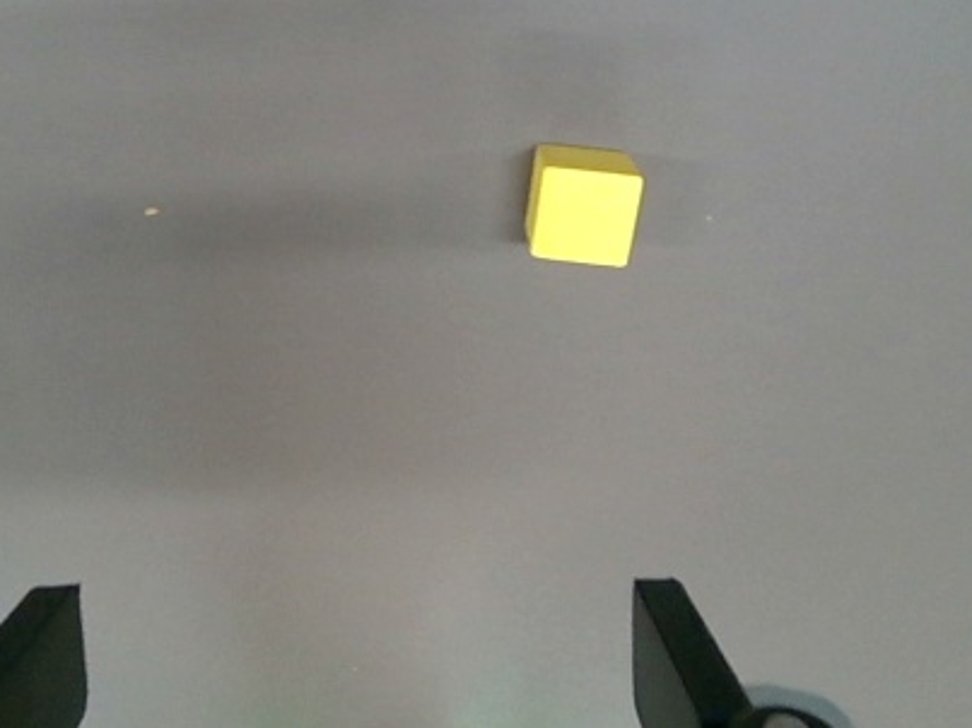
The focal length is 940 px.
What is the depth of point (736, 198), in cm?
51.5
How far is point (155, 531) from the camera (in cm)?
61.7
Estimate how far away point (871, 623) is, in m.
0.612
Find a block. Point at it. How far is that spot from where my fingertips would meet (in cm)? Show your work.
Where the fingertips would meet: pixel (359, 598), depth ~ 16.4 cm
Block: pixel (582, 206), depth ~ 47.7 cm
Forward = object depth - fingertip depth = 47.7 - 16.4 = 31.3 cm
Right of the fingertips ~ 9.3 cm
Down from the fingertips ~ -8.7 cm
Straight-line distance = sqrt(forward**2 + right**2 + down**2) = sqrt(31.3**2 + 9.3**2 + (-8.7)**2) = 33.8 cm
